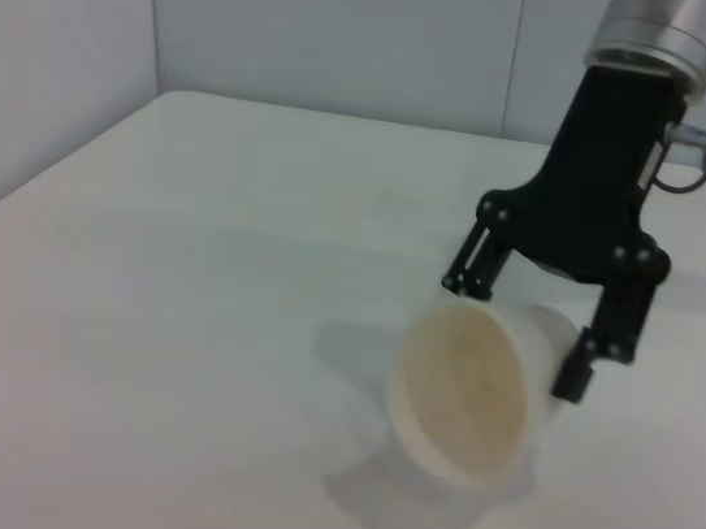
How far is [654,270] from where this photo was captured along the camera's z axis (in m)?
0.325

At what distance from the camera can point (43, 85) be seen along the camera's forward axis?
68.2cm

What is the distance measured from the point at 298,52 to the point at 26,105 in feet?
0.969

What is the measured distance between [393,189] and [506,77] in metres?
0.200

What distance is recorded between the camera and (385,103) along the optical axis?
2.803 ft

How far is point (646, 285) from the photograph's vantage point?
1.078ft

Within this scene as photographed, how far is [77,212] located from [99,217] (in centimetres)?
2.0

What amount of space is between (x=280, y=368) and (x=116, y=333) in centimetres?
10.4

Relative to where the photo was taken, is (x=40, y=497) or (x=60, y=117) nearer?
(x=40, y=497)

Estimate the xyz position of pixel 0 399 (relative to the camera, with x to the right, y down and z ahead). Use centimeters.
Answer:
(-18.6, 7.1, 42.4)

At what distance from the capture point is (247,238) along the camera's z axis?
0.606 meters

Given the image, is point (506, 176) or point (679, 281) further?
point (506, 176)

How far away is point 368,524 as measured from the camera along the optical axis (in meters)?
0.371

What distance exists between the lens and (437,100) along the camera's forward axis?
33.08 inches

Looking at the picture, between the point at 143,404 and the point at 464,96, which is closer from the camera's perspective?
the point at 143,404

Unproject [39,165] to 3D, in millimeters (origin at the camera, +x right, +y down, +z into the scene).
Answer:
(-274, -87, 696)

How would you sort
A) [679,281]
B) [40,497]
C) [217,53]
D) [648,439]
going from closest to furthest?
[40,497]
[648,439]
[679,281]
[217,53]

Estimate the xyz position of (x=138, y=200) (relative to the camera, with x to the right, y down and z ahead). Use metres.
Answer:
(-0.175, -0.052, 0.646)

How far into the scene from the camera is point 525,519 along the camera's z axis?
0.383 m

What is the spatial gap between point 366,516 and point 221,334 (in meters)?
0.164

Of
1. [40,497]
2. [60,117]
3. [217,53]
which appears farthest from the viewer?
[217,53]

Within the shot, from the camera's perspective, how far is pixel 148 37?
85.2cm

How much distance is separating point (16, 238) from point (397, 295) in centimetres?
27.6
